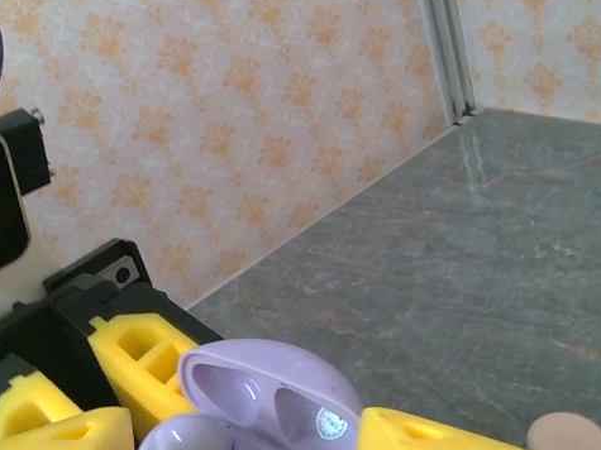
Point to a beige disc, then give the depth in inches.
x=570, y=440, 13 in
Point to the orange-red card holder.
I can't tell, because I don't see any orange-red card holder.
